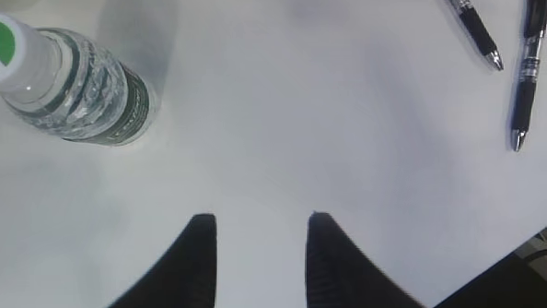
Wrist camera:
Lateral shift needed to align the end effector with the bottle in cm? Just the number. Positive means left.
9.6
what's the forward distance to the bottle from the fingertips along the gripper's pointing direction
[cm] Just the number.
13.1
